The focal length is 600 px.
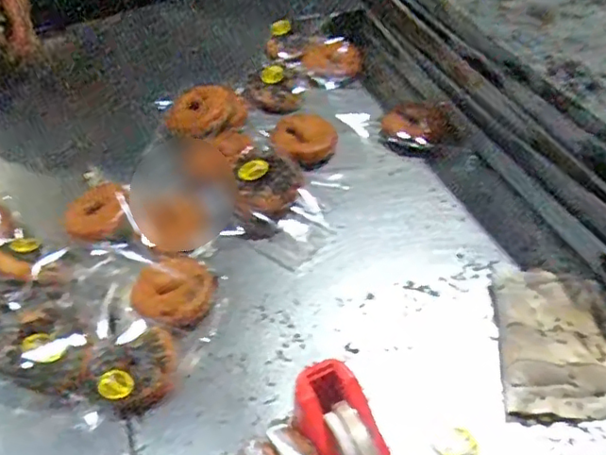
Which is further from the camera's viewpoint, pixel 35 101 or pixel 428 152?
pixel 35 101

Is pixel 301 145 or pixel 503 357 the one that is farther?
pixel 301 145

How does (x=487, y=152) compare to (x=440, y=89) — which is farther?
(x=440, y=89)

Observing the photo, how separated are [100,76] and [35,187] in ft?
0.753

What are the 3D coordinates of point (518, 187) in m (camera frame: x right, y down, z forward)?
(0.296, -0.055, 0.818)

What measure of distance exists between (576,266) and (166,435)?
551 mm

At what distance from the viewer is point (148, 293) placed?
737 mm

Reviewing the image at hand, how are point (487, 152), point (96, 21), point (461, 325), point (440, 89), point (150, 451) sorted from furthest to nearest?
point (96, 21)
point (440, 89)
point (487, 152)
point (461, 325)
point (150, 451)

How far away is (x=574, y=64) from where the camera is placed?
0.827 m

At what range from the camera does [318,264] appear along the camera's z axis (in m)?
0.792

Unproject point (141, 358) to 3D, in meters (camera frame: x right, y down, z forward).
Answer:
(-0.193, 0.156, 0.710)

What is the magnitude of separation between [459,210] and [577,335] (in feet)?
0.766

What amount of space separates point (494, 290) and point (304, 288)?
23.8cm

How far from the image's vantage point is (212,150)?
3.043ft

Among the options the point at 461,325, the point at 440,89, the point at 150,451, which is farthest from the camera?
the point at 440,89

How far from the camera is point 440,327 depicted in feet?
2.408

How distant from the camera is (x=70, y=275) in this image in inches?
29.47

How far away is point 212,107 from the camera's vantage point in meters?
0.947

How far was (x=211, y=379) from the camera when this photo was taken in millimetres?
711

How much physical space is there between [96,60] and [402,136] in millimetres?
558

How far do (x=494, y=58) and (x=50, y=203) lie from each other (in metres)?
0.731

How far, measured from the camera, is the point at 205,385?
707 mm

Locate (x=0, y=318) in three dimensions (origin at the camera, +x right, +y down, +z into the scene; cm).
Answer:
(-35.4, 10.6, 69.6)
